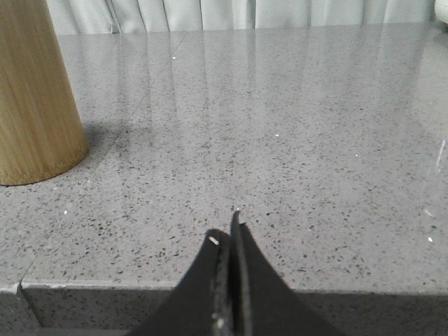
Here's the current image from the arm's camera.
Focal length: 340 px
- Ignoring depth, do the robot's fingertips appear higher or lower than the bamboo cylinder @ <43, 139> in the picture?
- The robot's fingertips are lower in the picture.
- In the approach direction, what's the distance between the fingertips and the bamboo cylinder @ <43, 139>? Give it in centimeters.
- Approx. 14.4 cm.
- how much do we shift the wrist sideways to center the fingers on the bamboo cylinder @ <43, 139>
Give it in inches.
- 5.3 in to the left, approximately.
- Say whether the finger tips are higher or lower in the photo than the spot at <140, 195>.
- The finger tips are lower in the photo.
